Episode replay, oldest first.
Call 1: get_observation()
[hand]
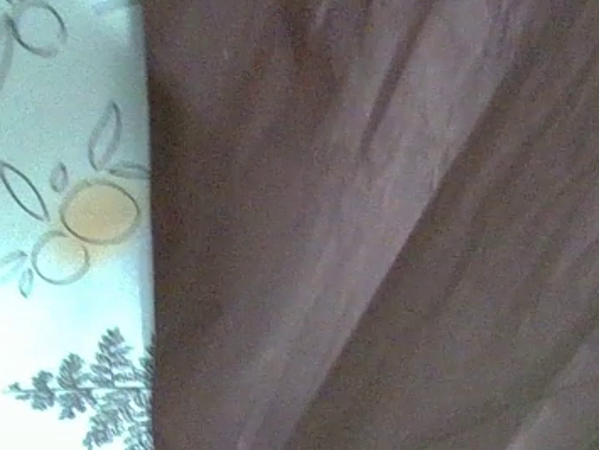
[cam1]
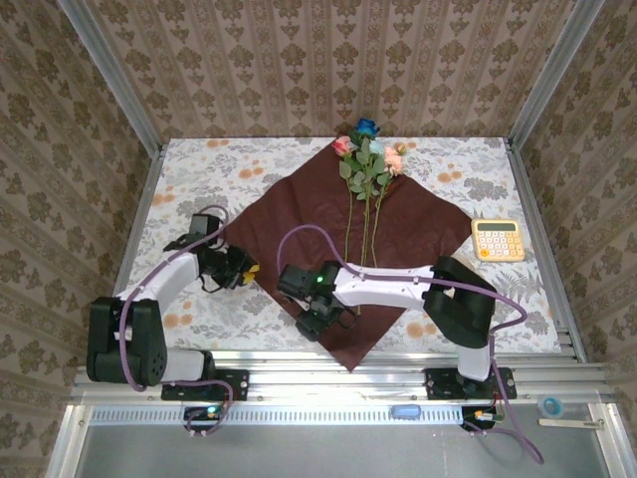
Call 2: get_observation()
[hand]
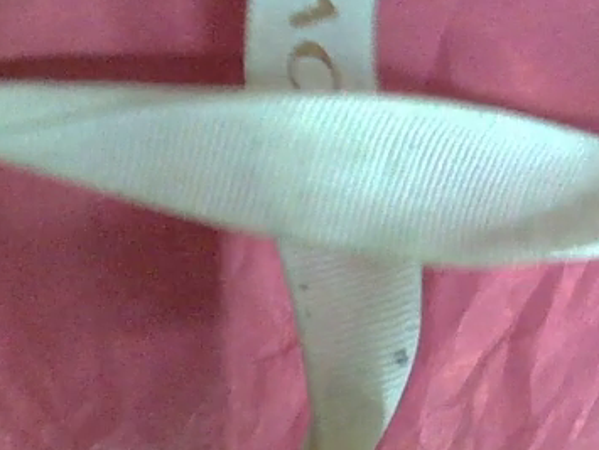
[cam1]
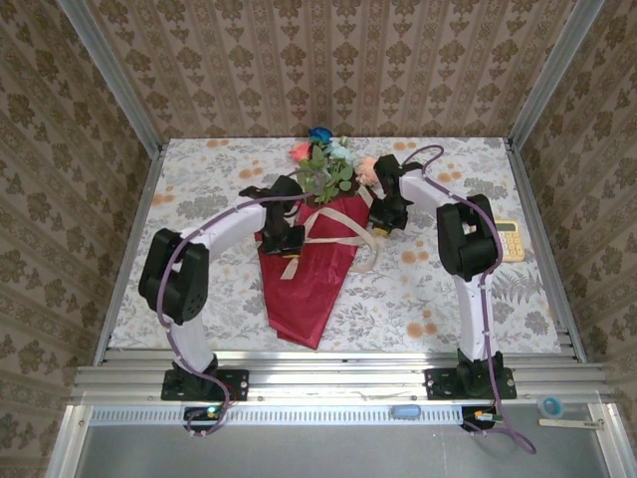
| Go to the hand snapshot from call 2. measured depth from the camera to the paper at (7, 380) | 11.4 centimetres |
